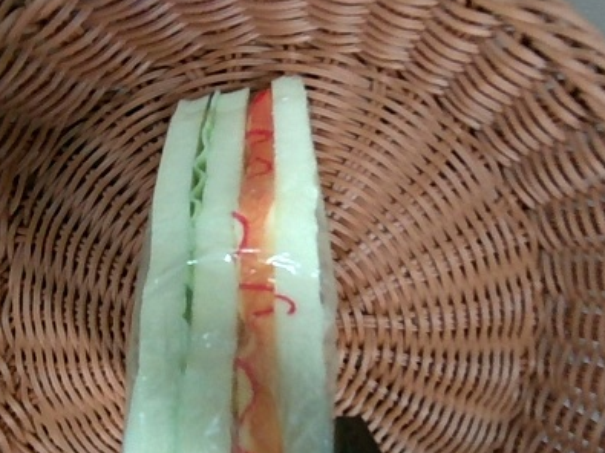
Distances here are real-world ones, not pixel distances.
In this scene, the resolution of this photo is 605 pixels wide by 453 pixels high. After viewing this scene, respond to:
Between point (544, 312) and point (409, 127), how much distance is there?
0.299 feet

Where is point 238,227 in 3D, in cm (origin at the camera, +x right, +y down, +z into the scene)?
(-1.8, 0.0, 16.5)

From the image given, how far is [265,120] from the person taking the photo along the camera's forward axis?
0.630 ft

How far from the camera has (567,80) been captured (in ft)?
0.61

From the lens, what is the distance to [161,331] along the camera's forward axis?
0.493ft

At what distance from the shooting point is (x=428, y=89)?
224mm

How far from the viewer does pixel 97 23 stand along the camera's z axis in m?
0.19

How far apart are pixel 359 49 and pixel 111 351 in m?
0.15

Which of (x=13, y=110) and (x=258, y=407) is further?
(x=13, y=110)

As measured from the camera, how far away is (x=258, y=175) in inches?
6.97

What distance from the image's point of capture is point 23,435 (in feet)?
0.79

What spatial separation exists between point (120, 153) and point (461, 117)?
0.13 metres

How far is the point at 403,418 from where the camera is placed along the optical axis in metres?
0.25

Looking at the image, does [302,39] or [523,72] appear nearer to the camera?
[523,72]

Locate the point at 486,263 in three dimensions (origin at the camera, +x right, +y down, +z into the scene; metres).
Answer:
(0.070, 0.014, 0.236)

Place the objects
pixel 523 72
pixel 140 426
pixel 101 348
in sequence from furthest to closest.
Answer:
pixel 101 348, pixel 523 72, pixel 140 426

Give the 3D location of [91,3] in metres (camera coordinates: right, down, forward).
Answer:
(-0.067, -0.071, 0.182)

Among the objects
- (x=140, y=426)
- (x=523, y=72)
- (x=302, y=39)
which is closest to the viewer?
(x=140, y=426)

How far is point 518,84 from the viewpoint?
20.0cm

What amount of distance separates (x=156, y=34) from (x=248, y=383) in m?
0.13

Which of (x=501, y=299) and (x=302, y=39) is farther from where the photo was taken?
(x=501, y=299)

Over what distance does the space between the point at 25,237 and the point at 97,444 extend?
0.09 meters

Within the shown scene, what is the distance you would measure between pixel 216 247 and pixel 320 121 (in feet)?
0.27
